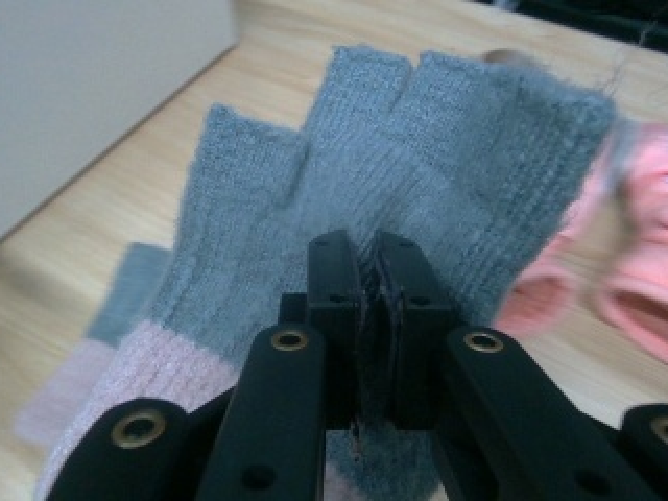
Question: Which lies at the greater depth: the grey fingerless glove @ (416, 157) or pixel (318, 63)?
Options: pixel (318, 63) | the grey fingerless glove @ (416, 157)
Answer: pixel (318, 63)

